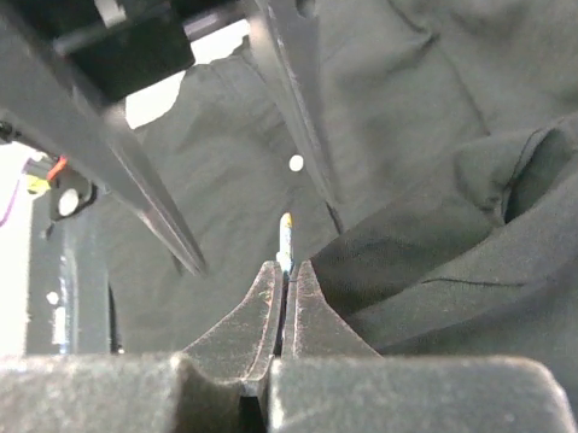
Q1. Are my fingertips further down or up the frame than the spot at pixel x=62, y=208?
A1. Down.

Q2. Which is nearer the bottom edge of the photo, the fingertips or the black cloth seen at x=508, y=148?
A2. The fingertips.

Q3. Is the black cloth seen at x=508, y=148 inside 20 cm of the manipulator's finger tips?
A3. Yes.

